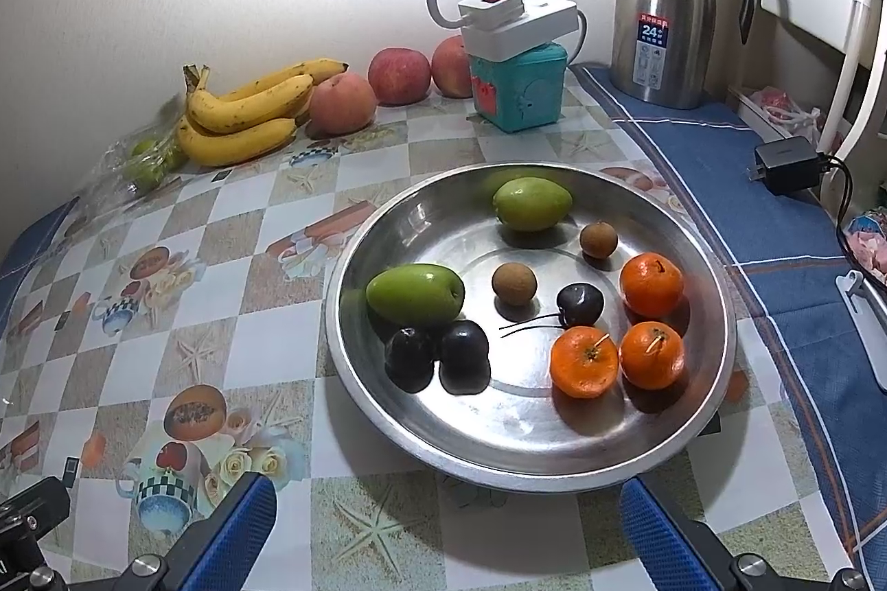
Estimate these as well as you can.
Question: In the picture, would the steel tray seen at (379, 394) be moved right or left to get to the rough tan longan?
Answer: right

Question: Would moving the long-stemmed cherry left or right bring it to the horizontal centre of the image?
Answer: left

Question: In the photo, is the long-stemmed cherry further right or further left than the green mango?
Answer: right

Question: Does the green mango have a width below 8 cm?
Answer: yep

Question: The green mango stays where it is. Does the steel tray seen at (379, 394) need to move up or down in the image to get there?
Answer: up

Question: Direction in the image for moving the steel tray seen at (379, 394) to the rough tan longan? Answer up or down.
Answer: up

